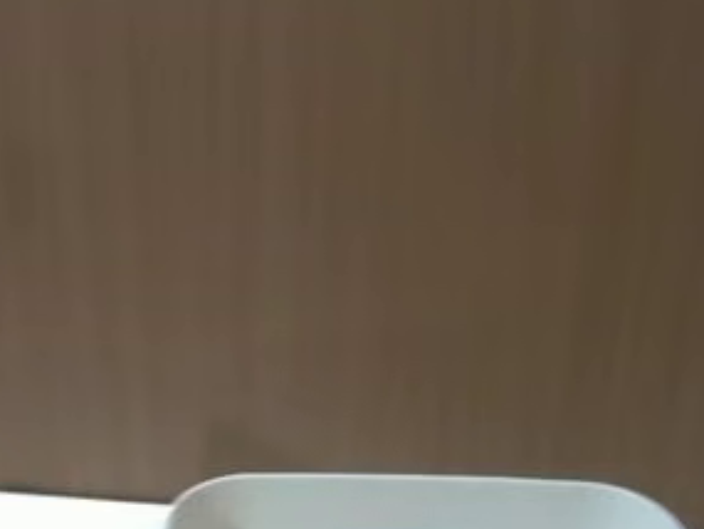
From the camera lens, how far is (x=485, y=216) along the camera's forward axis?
483 mm

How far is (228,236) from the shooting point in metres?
0.495

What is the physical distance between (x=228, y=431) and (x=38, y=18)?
23.7 centimetres

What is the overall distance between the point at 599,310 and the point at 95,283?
0.259m

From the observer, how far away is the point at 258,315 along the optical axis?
0.509 meters

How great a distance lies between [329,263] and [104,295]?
12.2 centimetres

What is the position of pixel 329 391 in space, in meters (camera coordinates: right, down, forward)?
(-0.012, 0.069, 0.523)

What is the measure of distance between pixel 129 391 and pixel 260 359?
0.256ft

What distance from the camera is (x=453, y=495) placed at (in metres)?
0.385

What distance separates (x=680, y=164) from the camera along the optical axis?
18.47 inches

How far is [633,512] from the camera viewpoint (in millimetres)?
377

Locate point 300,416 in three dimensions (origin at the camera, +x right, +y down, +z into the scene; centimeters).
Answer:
(-2.9, 8.4, 52.9)

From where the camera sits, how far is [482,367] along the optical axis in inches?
20.16

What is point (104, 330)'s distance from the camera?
51.8cm

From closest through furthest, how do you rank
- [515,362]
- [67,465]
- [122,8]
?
1. [122,8]
2. [515,362]
3. [67,465]

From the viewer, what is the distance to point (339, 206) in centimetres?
48.6

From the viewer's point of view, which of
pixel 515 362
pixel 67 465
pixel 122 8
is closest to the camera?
pixel 122 8

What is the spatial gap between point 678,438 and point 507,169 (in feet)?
0.569

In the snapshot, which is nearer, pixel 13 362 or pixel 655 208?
pixel 655 208

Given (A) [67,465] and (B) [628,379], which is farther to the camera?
(A) [67,465]

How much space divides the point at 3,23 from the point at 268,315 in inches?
7.62

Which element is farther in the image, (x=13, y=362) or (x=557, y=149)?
(x=13, y=362)

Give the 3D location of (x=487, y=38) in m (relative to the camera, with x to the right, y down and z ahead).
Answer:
(0.060, -0.101, 0.454)
